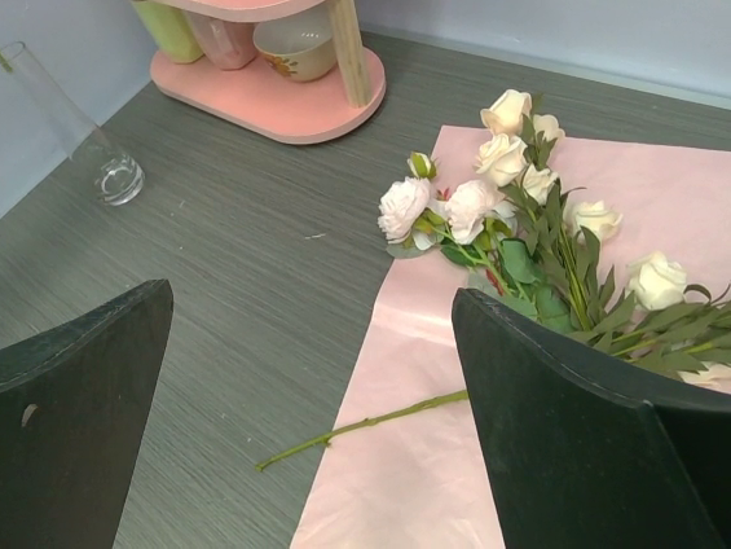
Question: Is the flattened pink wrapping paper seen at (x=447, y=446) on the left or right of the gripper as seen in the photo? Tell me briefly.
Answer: Right.

